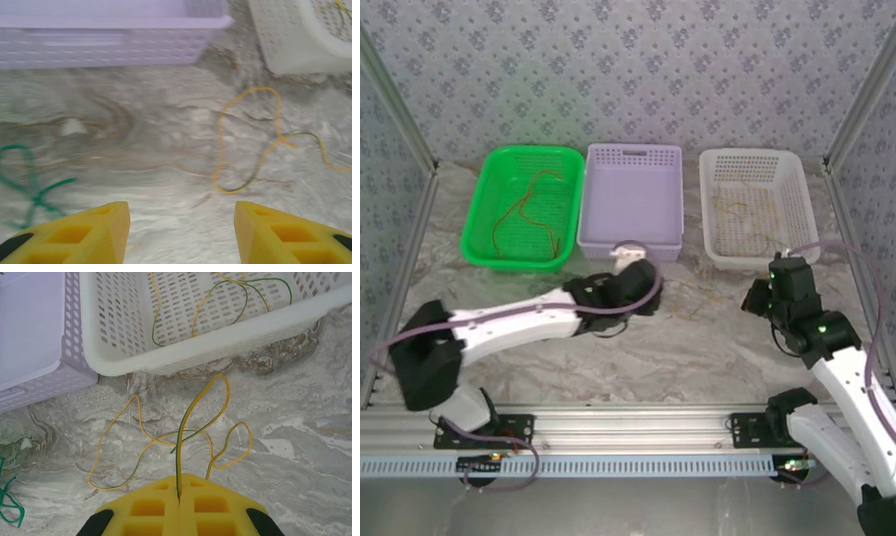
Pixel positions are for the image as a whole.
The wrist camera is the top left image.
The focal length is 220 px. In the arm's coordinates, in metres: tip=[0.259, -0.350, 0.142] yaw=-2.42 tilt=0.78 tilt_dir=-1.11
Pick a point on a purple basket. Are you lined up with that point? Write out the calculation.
Purple basket: pixel (110, 38)
Where the gripper would land if lowered straight down: (150, 205)
Error right in the image ≈ -0.045 m
Error up in the image ≈ 0.132 m
Image right, in the arm's axes = (cos(yaw), sin(yaw)) = (cos(-2.42), sin(-2.42)) = (-0.751, -0.661)
Image up, in the arm's axes = (-sin(yaw), cos(yaw)) = (0.661, -0.751)
Move = error right × image right + error up × image up = -0.045 × (-0.751, -0.661) + 0.132 × (0.661, -0.751) = (0.121, -0.069) m
Goal = tip + move = (0.259, -0.350) + (0.121, -0.069) = (0.380, -0.419) m
Length of the move = √(0.121² + (-0.069)²) = 0.139 m
Lined up (within 0.02 m)? 0.139 ≥ 0.02, so no
